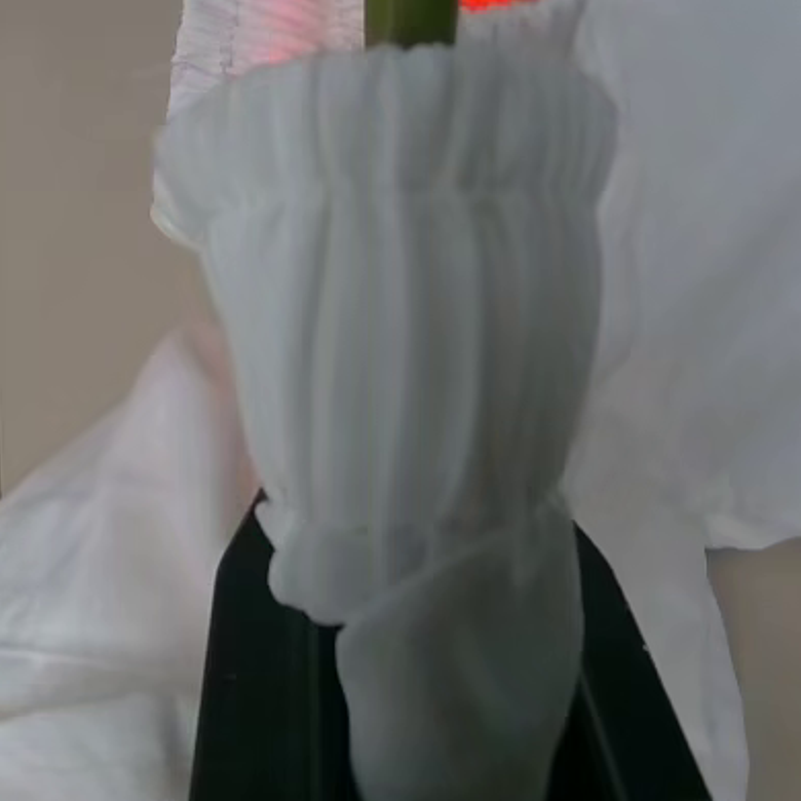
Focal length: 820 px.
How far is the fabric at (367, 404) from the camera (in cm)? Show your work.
True size ≈ 4.7 cm
Edges: (348, 698), (391, 48)
Apparent size = √((391 - 348)² + (698 - 48)²) = 651 px
Depth = focal length × true size / apparent size = 820 × 4.7 / 651 = 5.9 cm
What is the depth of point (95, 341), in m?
0.23
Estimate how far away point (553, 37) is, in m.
0.08
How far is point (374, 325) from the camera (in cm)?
6.0
